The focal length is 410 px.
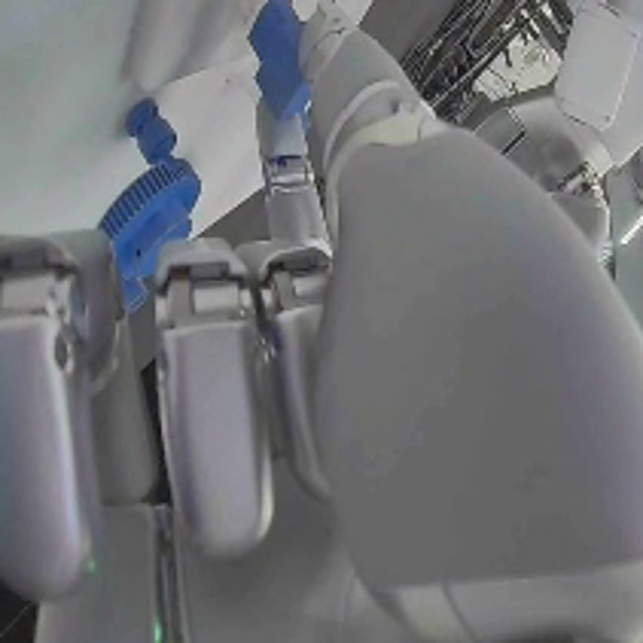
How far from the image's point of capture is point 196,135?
185 mm

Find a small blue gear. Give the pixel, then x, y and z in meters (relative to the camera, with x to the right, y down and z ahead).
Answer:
(147,214), at (-0.078, -0.035, 0.175)

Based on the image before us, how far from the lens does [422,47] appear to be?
1.525 feet

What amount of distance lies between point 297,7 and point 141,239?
0.108 meters

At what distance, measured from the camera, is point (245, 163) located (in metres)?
0.272

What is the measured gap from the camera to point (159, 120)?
0.136 meters

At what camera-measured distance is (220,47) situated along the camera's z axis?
130 mm

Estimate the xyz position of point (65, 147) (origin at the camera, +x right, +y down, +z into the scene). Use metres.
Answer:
(-0.085, -0.040, 0.116)

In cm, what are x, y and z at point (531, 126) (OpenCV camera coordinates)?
(12.8, -9.2, 21.6)

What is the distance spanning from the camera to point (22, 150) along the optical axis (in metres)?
0.101

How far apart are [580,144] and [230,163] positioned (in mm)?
218

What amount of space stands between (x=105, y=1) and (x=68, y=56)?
0.051 ft

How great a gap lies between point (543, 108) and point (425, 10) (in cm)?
20.6

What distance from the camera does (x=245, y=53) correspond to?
0.476 ft

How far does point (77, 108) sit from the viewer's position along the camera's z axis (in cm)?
10.8
